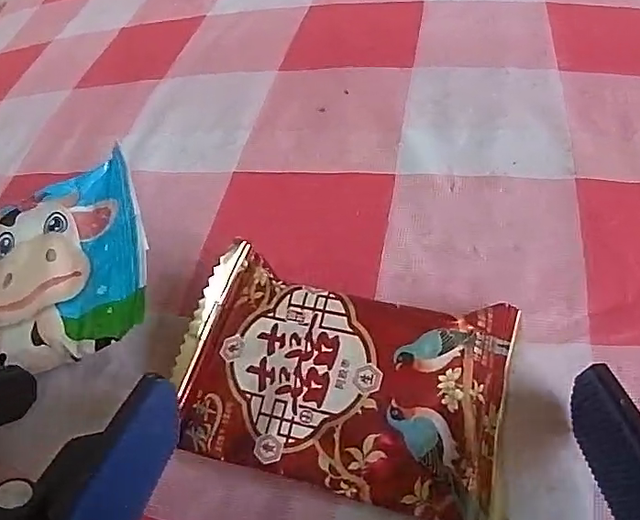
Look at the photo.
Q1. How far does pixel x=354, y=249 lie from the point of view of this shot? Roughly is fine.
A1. 16 cm

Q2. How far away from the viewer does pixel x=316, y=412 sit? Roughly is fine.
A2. 12 cm

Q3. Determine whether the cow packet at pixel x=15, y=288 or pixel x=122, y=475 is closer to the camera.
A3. pixel x=122, y=475

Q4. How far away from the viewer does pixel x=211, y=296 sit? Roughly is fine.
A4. 14 cm

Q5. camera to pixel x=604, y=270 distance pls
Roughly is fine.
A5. 14 cm

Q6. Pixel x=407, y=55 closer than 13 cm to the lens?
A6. no

